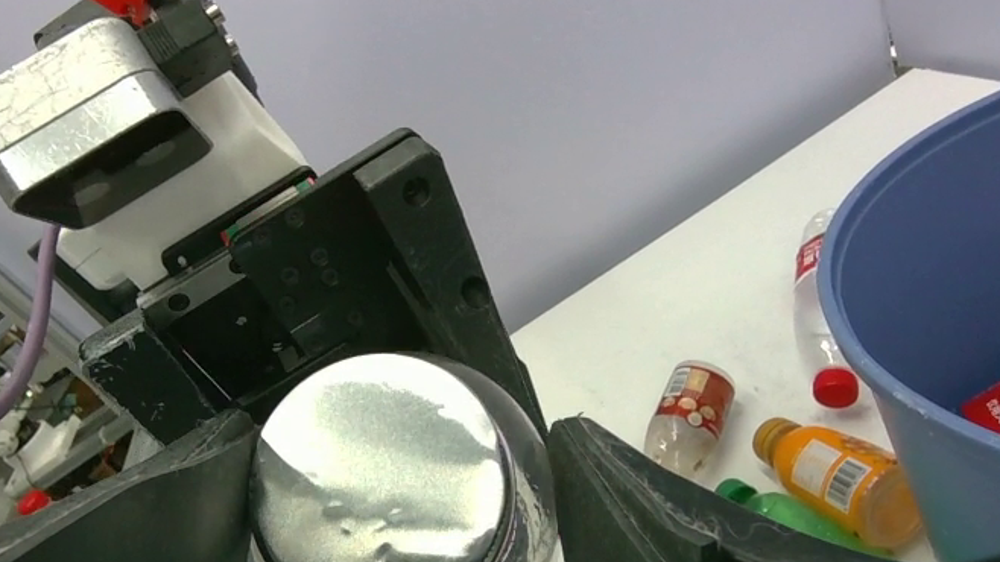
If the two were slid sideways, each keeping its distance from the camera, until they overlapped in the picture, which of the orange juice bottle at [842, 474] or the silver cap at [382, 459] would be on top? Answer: The silver cap
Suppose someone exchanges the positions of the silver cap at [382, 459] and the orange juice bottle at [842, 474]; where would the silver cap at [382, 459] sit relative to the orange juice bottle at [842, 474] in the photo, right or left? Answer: Right
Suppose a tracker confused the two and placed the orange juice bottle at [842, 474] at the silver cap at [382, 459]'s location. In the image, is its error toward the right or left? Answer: Left
